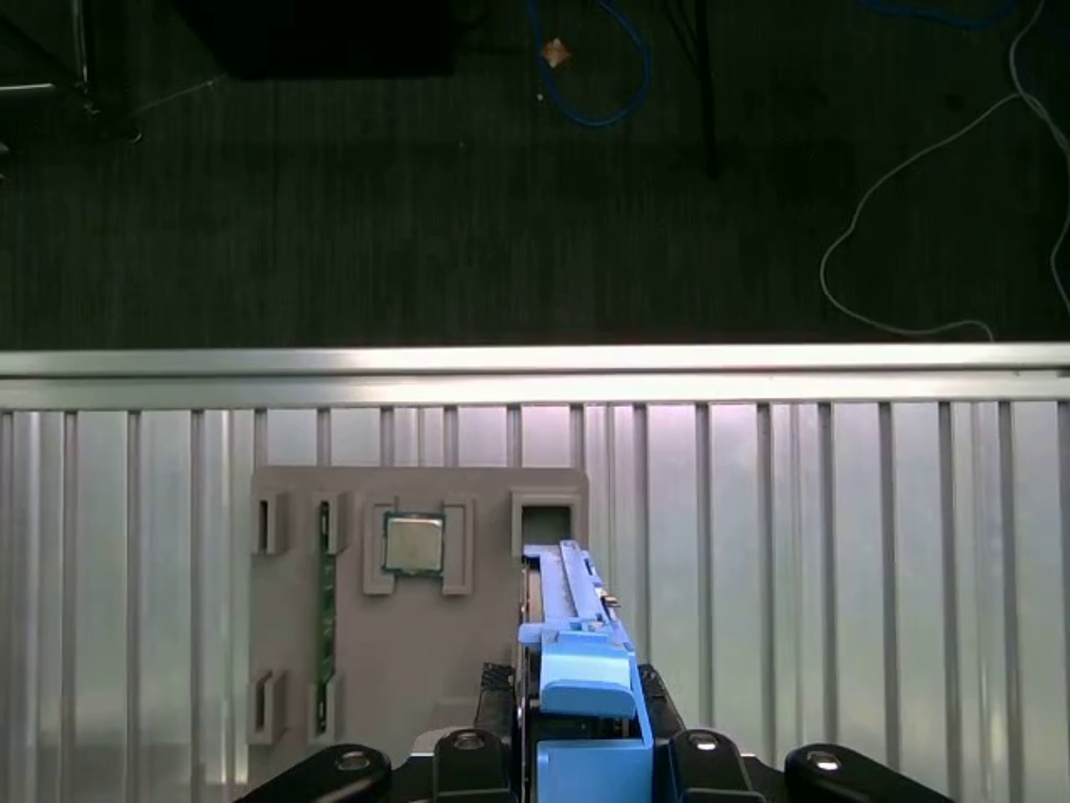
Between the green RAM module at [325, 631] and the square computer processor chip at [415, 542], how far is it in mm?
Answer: 75
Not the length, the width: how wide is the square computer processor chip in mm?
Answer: 34
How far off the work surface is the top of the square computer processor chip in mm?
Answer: 21
